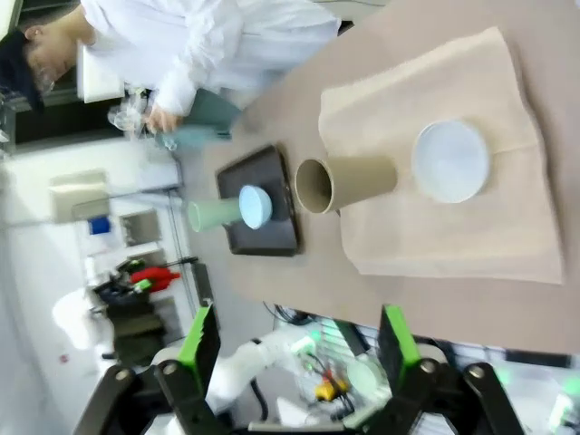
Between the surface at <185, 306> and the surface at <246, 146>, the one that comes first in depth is the surface at <246, 146>.
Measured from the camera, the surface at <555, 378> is 44.4 cm away.
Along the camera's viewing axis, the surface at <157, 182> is 406.9 cm out.
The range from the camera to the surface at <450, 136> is 42.3 cm.
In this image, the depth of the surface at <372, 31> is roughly 50.7 cm.
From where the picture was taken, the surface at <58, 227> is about 340.2 cm away.
